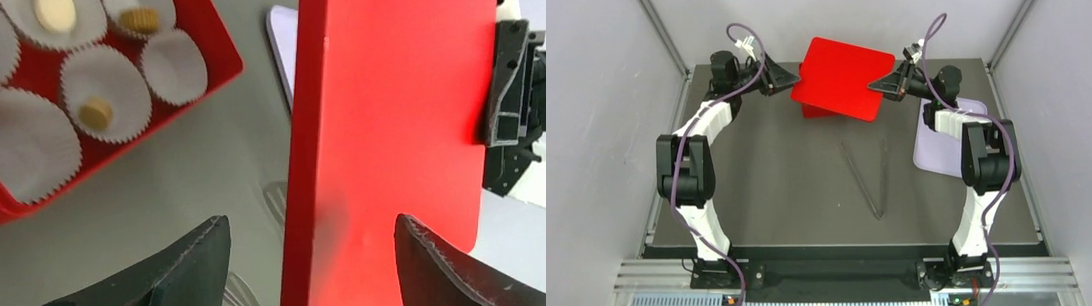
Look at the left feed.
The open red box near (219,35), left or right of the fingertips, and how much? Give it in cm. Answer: 8.6 cm left.
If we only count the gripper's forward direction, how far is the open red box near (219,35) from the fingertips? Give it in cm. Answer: 27.2 cm.
